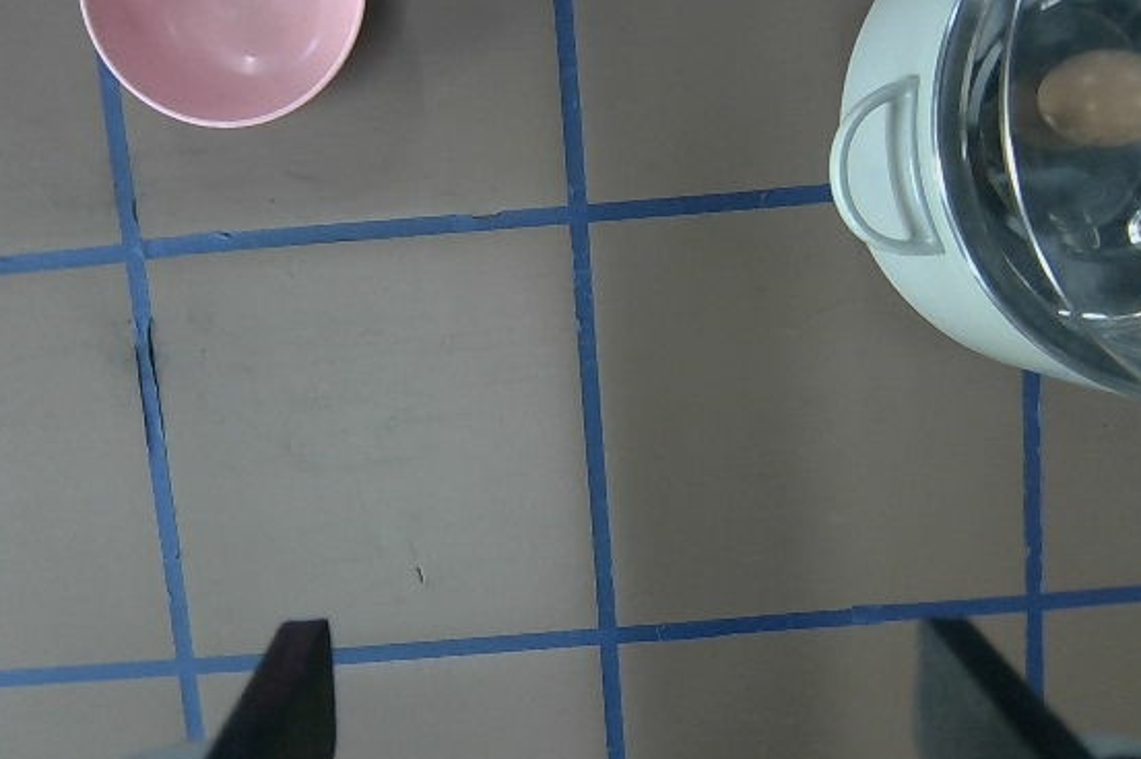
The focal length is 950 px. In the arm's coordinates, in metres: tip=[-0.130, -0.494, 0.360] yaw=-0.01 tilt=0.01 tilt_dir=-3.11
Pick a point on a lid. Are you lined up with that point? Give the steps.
Lid: pixel (1100, 58)
Going straight down, the gripper lands at: (575, 333)
Error right in the image ≈ 0.243 m
Error up in the image ≈ 0.135 m
Image right, in the arm's axes = (cos(yaw), sin(yaw)) = (cos(-0.01), sin(-0.01)) = (1.000, -0.010)
Image up, in the arm's axes = (-sin(yaw), cos(yaw)) = (0.010, 1.000)
Move = error right × image right + error up × image up = 0.243 × (1.000, -0.010) + 0.135 × (0.010, 1.000) = (0.244, 0.133) m
Goal = tip + move = (-0.130, -0.494) + (0.244, 0.133) = (0.114, -0.361) m
Distance to move = √(0.244² + 0.133²) = 0.278 m
Lined up (within 0.02 m)? 0.278 ≥ 0.02, so no
